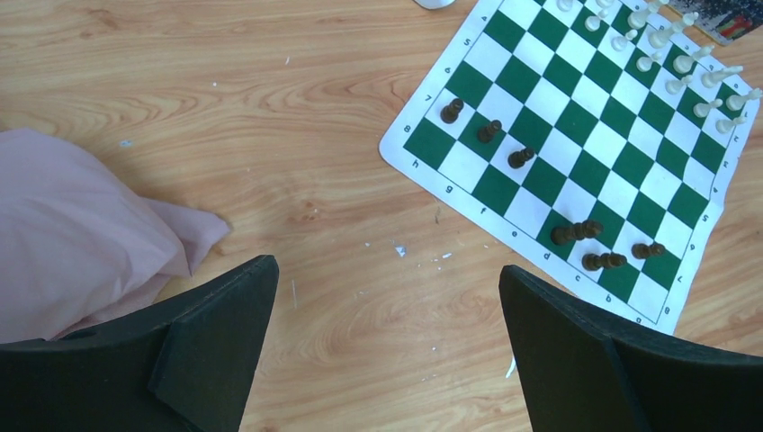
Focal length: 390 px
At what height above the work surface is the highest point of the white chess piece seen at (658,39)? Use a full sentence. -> The top of the white chess piece seen at (658,39) is 39 mm above the work surface.
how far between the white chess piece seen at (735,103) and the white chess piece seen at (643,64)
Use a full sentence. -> As the crow flies, the white chess piece seen at (735,103) to the white chess piece seen at (643,64) is 123 mm.
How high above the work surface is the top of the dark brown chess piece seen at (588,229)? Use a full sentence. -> Measured up from the work surface, the highest point of the dark brown chess piece seen at (588,229) is at 53 mm.
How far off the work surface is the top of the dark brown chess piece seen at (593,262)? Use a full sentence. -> Measured up from the work surface, the highest point of the dark brown chess piece seen at (593,262) is at 41 mm.
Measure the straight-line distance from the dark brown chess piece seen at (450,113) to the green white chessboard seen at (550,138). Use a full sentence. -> Measured in 3D, the distance from the dark brown chess piece seen at (450,113) to the green white chessboard seen at (550,138) is 109 mm.
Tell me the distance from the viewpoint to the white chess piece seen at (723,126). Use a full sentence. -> From the viewpoint of this photo, the white chess piece seen at (723,126) is 425 mm away.
